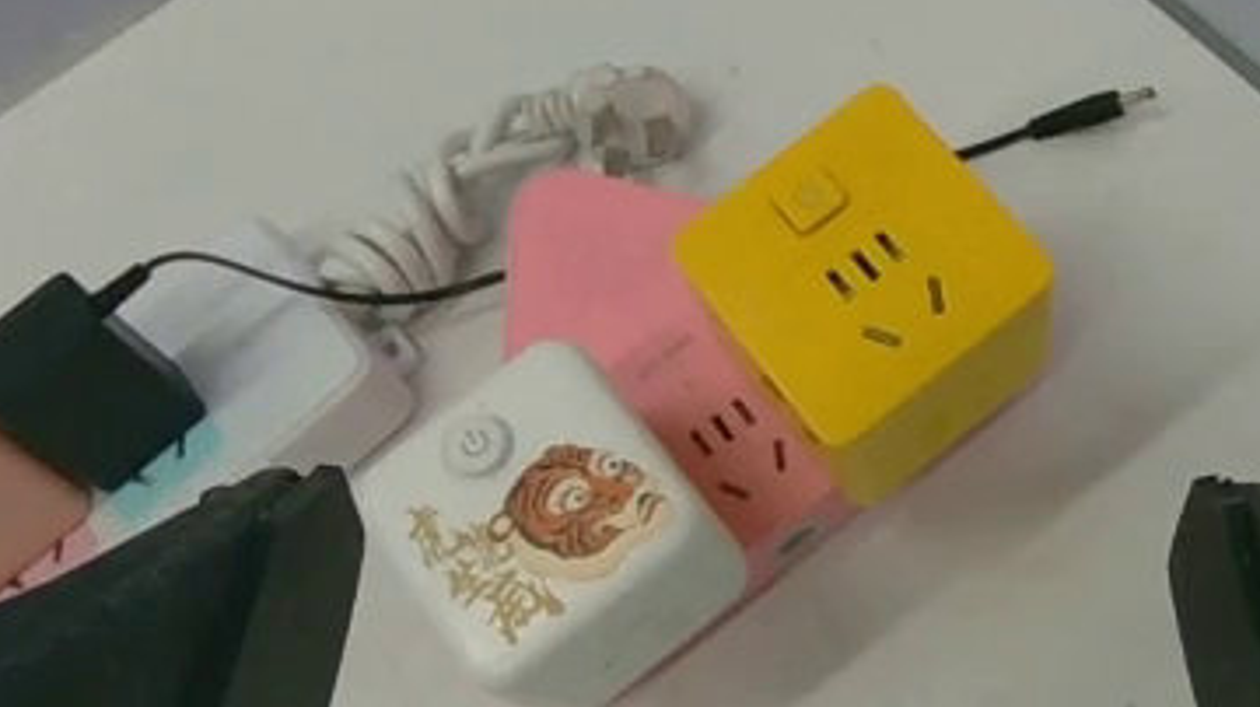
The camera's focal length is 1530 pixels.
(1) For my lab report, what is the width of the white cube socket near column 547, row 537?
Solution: 0.056 meters
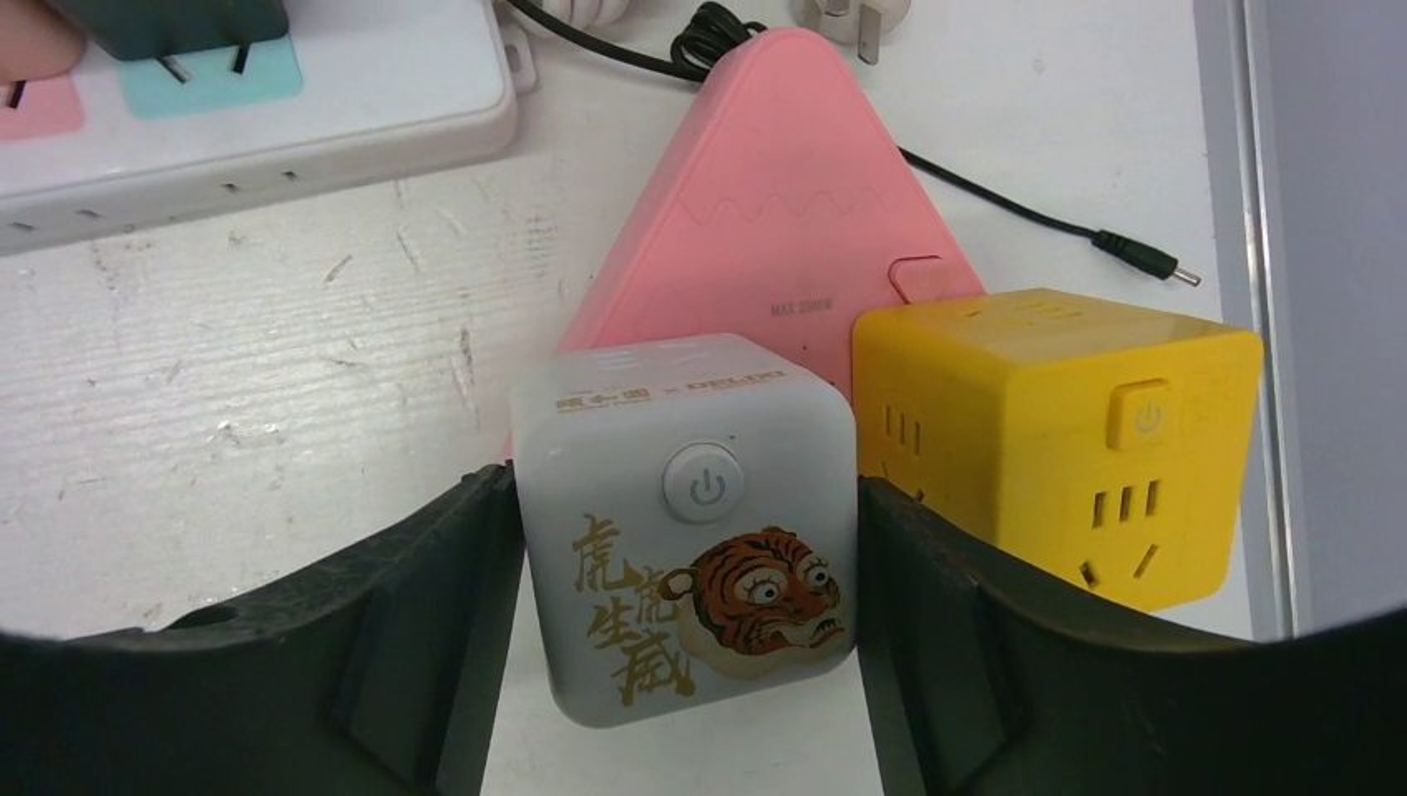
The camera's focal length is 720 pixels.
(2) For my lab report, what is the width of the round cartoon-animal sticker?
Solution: 0.027 meters
